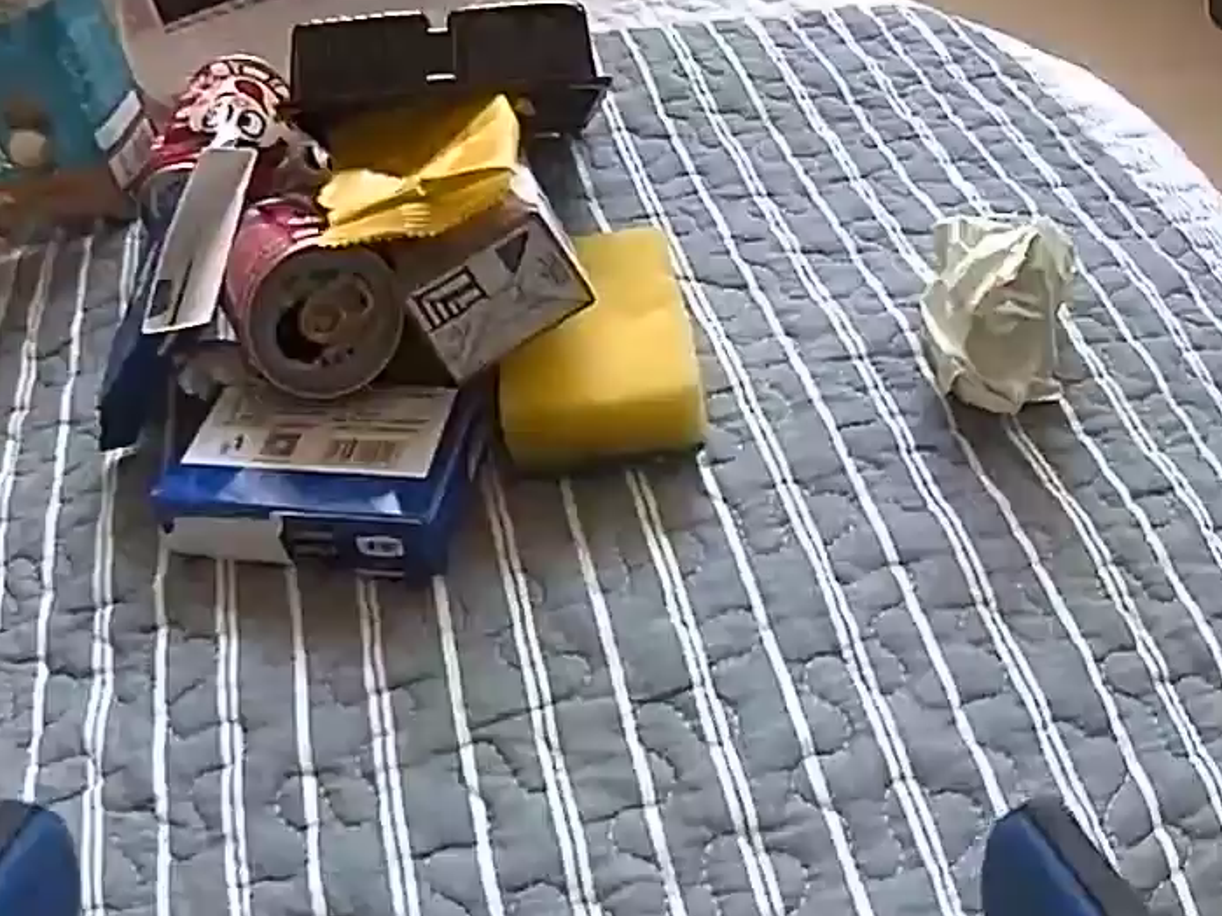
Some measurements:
Depth check: which is nearer the camera, the teal label near (30, 95) or the torn white snack wrapper near (1002, 277)? Tell me briefly.
Answer: The torn white snack wrapper.
what length is the blue box near (361, 481)
Tell me briefly.
Answer: Roughly 9.7 cm at its longest.
distance camera the blue box near (361, 481)
Answer in a sentence.
Answer: That's 30.4 cm.
